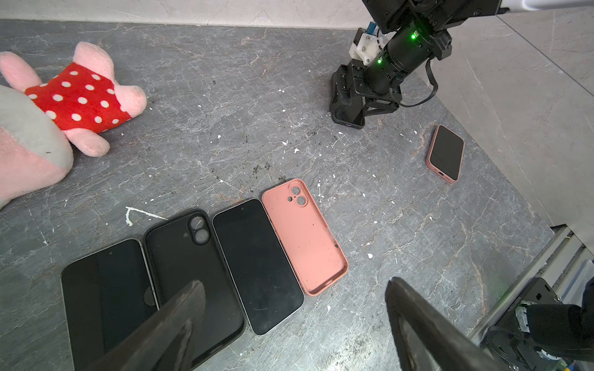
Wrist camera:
Give me the fingertip distance to the bare phone.
Answer: around 10 inches
Compute the distance along the gripper's forward axis from the finger tips to the empty pink case near (305, 237).
Answer: around 7 inches
Check the distance from my fingertips to the empty black case near (189, 272).
Answer: around 8 inches
Which way to the empty pink case near (305, 237) from the tool tip, left or right?
Answer: right
